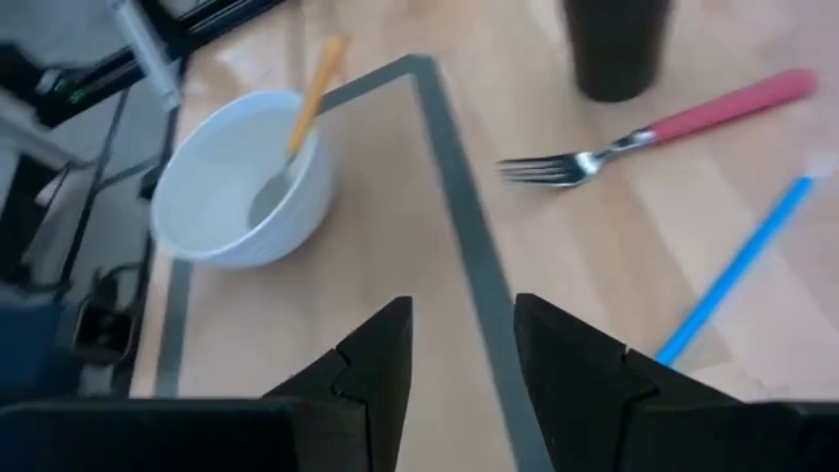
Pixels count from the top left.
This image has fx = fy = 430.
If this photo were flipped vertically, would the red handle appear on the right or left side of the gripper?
right
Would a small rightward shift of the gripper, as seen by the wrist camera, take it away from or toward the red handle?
toward
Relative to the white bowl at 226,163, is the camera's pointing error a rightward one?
yes
